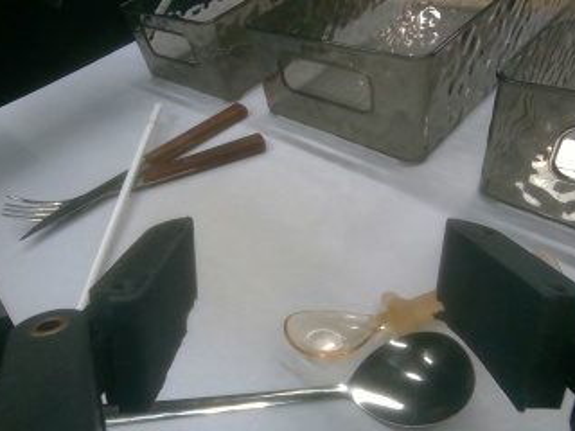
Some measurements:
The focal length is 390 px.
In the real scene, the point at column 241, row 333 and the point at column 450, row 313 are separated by 5 inches, point to point.
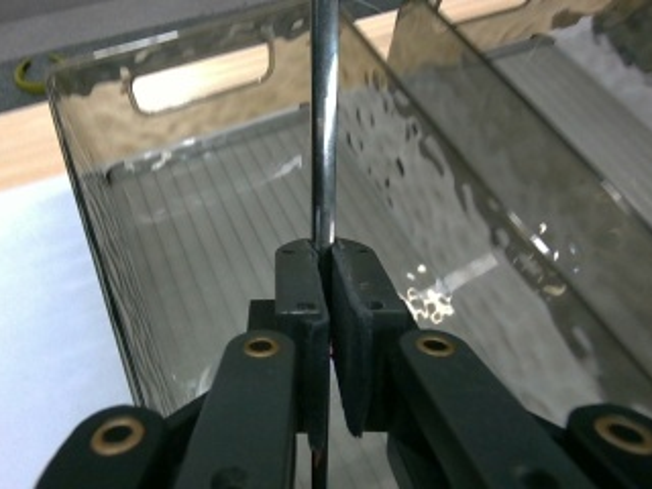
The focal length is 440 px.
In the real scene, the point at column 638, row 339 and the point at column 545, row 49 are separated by 10 inches, point to point.
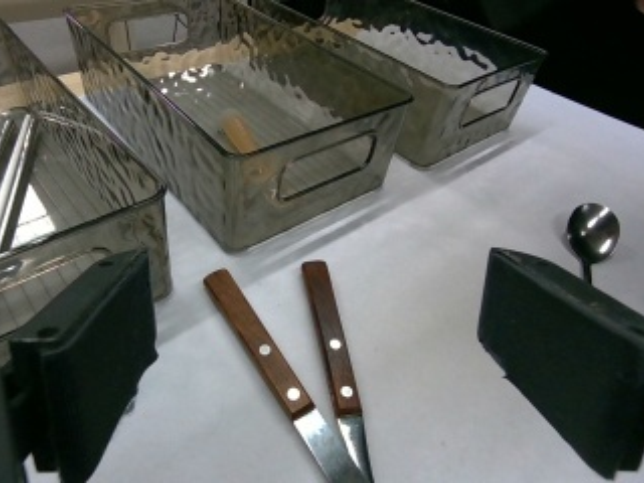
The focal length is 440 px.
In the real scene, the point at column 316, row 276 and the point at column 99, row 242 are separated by 5 inches, point to point.
